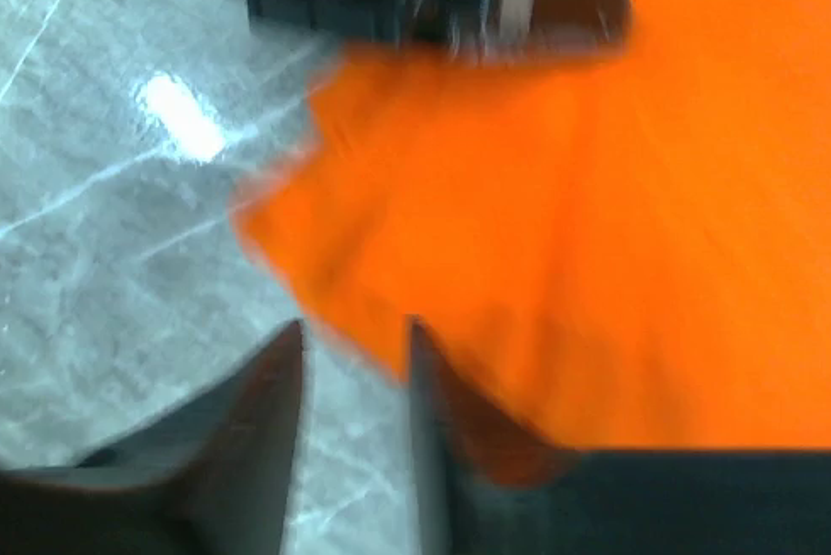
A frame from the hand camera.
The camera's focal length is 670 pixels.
- How far are you from the orange cloth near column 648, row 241? Measure from the fingertips. (Unit: m)
- 0.09 metres
